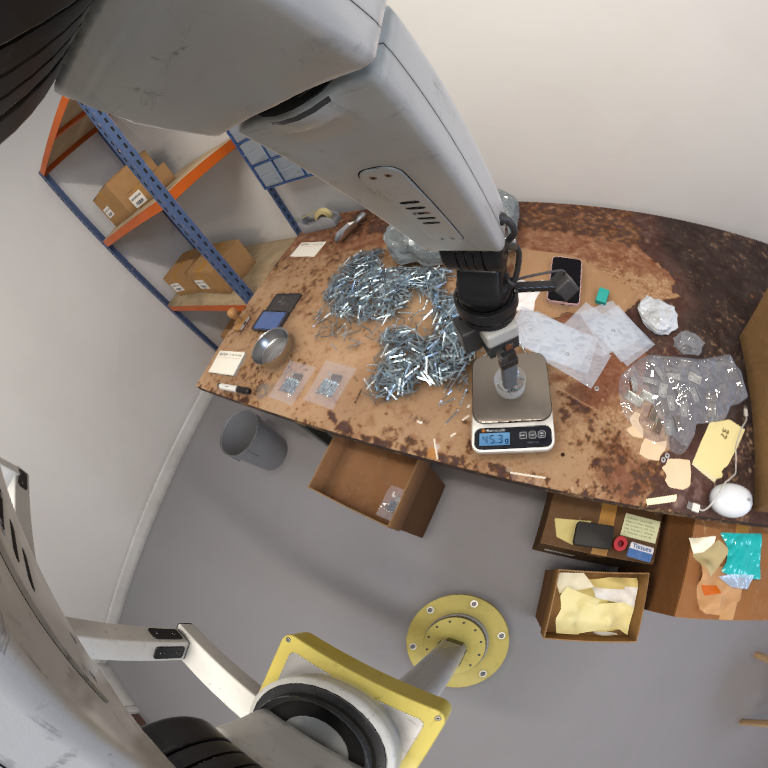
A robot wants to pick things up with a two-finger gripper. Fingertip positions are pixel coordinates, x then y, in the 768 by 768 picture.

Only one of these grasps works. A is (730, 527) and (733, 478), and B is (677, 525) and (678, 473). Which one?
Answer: A

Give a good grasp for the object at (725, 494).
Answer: [[716, 521], [720, 478]]

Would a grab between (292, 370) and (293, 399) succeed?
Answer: Yes

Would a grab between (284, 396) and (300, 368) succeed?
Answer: Yes

